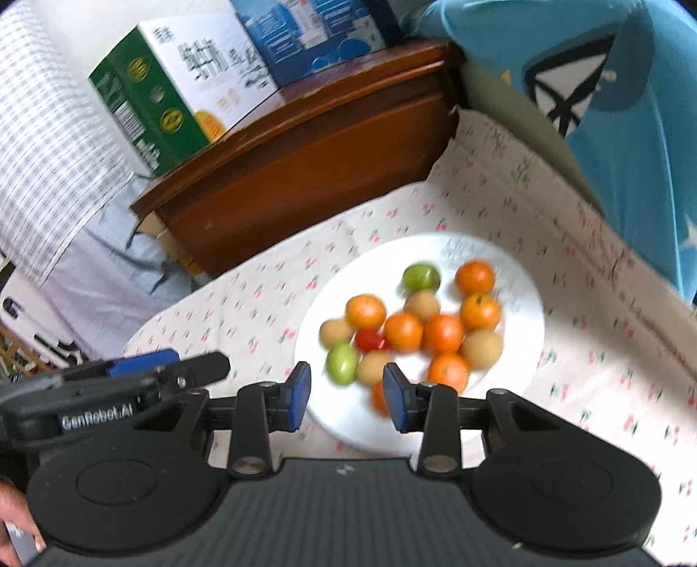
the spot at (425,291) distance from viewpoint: 25.4 centimetres
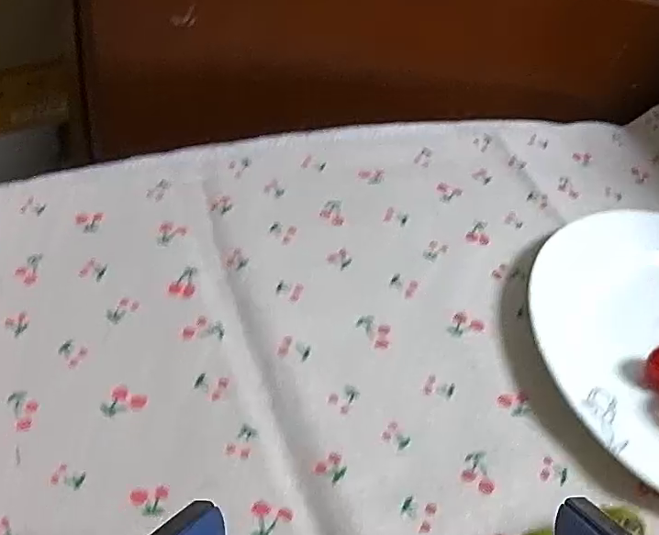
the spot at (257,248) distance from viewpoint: 32.8 centimetres
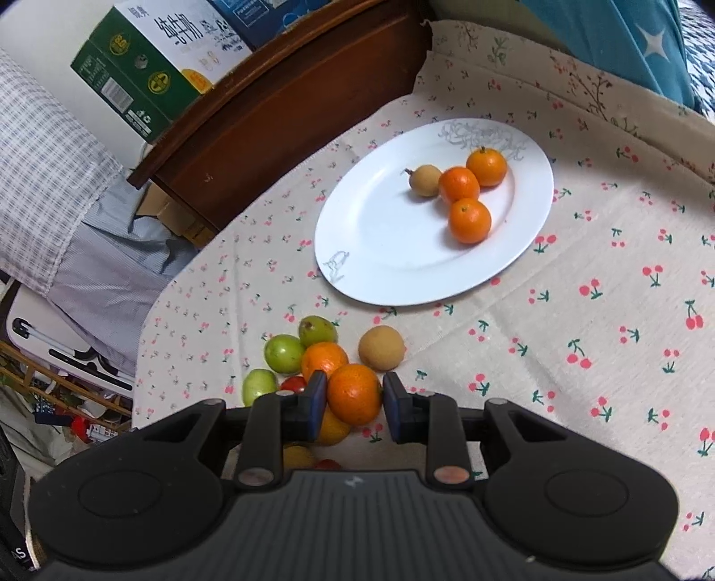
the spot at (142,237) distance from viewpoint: 57.9 centimetres
